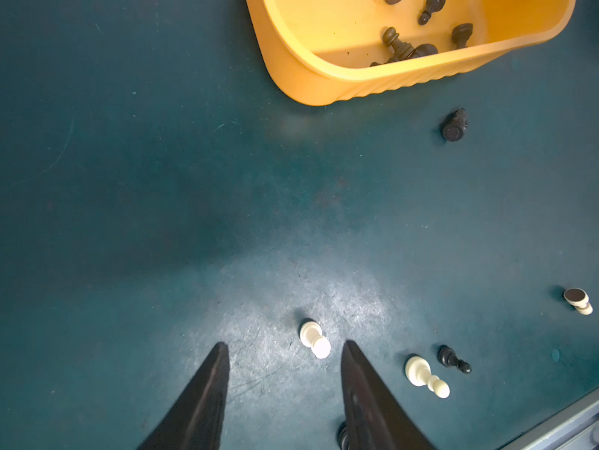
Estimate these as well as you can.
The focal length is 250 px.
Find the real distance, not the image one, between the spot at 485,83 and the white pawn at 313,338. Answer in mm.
My estimate is 274 millimeters.

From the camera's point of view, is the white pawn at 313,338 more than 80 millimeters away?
Yes

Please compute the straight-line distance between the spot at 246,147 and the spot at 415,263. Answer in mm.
Looks like 169 millimeters.

